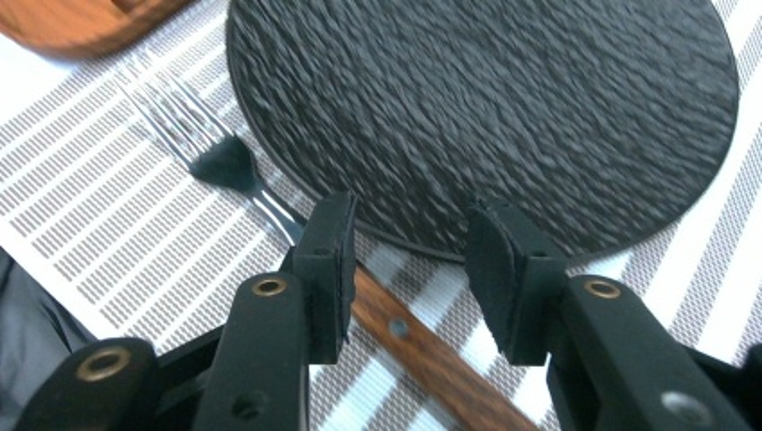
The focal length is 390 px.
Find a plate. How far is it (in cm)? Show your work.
Position in the image: (486, 108)
Edges: (250, 127), (734, 127)
Size in pixels = 734 - 250 = 484 px
Real size: about 19.7 cm
Depth = focal length * real size / size in pixels = 390 * 19.7 / 484 = 15.9 cm
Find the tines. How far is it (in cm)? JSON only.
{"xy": [162, 115], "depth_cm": 16.3}
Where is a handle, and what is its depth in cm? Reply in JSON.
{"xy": [405, 331], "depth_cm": 13.6}
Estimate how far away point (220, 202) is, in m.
0.15
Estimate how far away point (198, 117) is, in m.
0.16
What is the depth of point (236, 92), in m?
0.14
